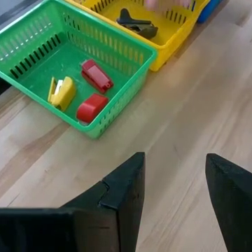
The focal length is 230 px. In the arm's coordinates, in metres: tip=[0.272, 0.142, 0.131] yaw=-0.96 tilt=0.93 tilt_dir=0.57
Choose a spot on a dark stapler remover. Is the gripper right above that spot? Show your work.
Dark stapler remover: at (138, 26)
Where the gripper would land: (160, 219)
Gap right in the picture ≈ -0.030 m
Gap up in the picture ≈ 0.231 m
Picture right, in the arm's axes = (cos(yaw), sin(yaw)) = (cos(-0.96), sin(-0.96)) = (0.574, -0.819)
Picture up, in the arm's axes = (-sin(yaw), cos(yaw)) = (0.819, 0.574)
Move = gap right × picture right + gap up × picture up = -0.030 × (0.574, -0.819) + 0.231 × (0.819, 0.574) = (0.172, 0.157) m
Target = tip + move = (0.272, 0.142) + (0.172, 0.157) = (0.444, 0.299) m
Length of the move = √(0.172² + 0.157²) = 0.233 m
Lined up (within 0.02 m)? 0.233 ≥ 0.02, so no
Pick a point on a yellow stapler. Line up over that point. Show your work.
Yellow stapler: at (62, 91)
Where the gripper would land: (160, 219)
Gap right in the picture ≈ -0.109 m
Gap up in the picture ≈ 0.125 m
Picture right, in the arm's axes = (cos(yaw), sin(yaw)) = (cos(-0.96), sin(-0.96)) = (0.574, -0.819)
Picture up, in the arm's axes = (-sin(yaw), cos(yaw)) = (0.819, 0.574)
Move = gap right × picture right + gap up × picture up = -0.109 × (0.574, -0.819) + 0.125 × (0.819, 0.574) = (0.040, 0.161) m
Target = tip + move = (0.272, 0.142) + (0.040, 0.161) = (0.312, 0.303) m
Length of the move = √(0.040² + 0.161²) = 0.166 m
Lined up to begin with (within 0.02 m)? 0.166 ≥ 0.02, so no
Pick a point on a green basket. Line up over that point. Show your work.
Green basket: at (36, 42)
Where the gripper would land: (160, 219)
Gap right in the picture ≈ -0.149 m
Gap up in the picture ≈ 0.188 m
Picture right, in the arm's axes = (cos(yaw), sin(yaw)) = (cos(-0.96), sin(-0.96)) = (0.574, -0.819)
Picture up, in the arm's axes = (-sin(yaw), cos(yaw)) = (0.819, 0.574)
Move = gap right × picture right + gap up × picture up = -0.149 × (0.574, -0.819) + 0.188 × (0.819, 0.574) = (0.068, 0.230) m
Target = tip + move = (0.272, 0.142) + (0.068, 0.230) = (0.340, 0.372) m
Length of the move = √(0.068² + 0.230²) = 0.240 m
Lined up to begin with (within 0.02 m)? 0.240 ≥ 0.02, so no
